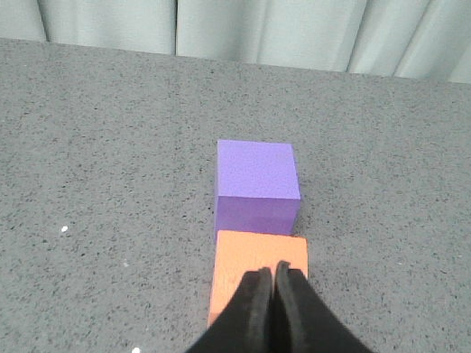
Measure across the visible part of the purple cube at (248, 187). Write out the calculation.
Real size ≈ 6.1 cm
Edges: (216, 187), (298, 187)
Apparent size = 298 - 216 = 82 px
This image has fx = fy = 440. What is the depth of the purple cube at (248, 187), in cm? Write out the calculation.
Distance from the camera = focal length · real size / apparent size = 440 · 6.1 / 82 = 32.7 cm
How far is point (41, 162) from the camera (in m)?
0.39
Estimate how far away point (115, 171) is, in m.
0.39
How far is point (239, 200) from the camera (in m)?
0.32
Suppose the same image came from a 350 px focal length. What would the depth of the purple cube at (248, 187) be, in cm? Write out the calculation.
Distance from the camera = focal length · real size / apparent size = 350 · 6.1 / 82 = 26.0 cm
